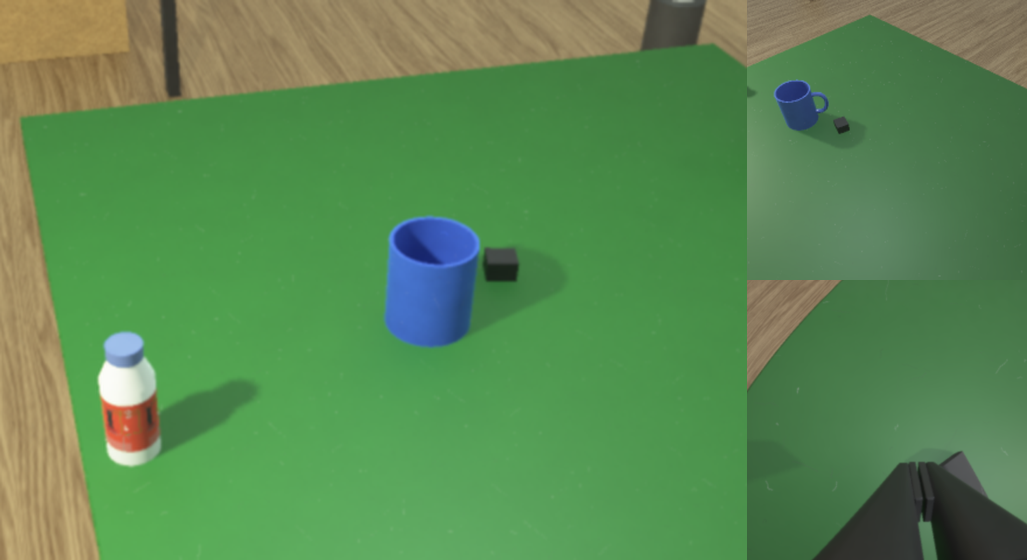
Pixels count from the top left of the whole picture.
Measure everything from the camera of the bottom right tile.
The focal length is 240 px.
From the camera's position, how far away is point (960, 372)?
12.3cm

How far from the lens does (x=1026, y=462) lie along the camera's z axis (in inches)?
4.79

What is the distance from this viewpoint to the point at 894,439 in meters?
0.11

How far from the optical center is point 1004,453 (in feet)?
0.39

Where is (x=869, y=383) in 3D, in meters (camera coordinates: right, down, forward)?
(-0.008, -0.017, 0.110)

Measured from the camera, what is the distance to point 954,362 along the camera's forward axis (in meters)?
0.12

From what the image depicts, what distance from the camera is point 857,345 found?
4.47 inches

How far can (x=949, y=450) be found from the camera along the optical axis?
112 millimetres

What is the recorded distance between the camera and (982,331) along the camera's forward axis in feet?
0.44

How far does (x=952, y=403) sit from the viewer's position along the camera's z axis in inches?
4.64
